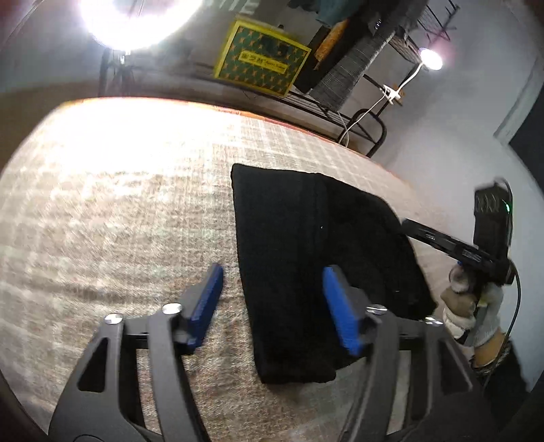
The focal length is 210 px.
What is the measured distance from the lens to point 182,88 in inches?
36.10

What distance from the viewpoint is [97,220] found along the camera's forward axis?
144 mm

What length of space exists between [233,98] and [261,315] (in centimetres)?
120.6

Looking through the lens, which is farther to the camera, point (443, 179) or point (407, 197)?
point (443, 179)

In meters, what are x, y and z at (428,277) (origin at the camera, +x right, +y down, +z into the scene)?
(0.323, 0.130, 0.326)

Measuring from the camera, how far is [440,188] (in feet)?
3.374

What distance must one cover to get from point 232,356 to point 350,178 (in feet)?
1.254

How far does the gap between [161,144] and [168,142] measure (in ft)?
0.038

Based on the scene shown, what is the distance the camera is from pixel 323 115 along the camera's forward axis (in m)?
1.024

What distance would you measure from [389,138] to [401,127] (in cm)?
14.2

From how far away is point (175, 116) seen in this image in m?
0.288

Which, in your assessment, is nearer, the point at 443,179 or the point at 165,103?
the point at 165,103

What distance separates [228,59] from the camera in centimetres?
63.0

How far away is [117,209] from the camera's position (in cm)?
16.2

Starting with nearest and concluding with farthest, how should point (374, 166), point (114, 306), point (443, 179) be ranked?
1. point (114, 306)
2. point (374, 166)
3. point (443, 179)

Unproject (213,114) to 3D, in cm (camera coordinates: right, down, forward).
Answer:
(-10.5, -18.3, 33.6)

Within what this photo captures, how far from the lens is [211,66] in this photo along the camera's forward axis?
2.322ft
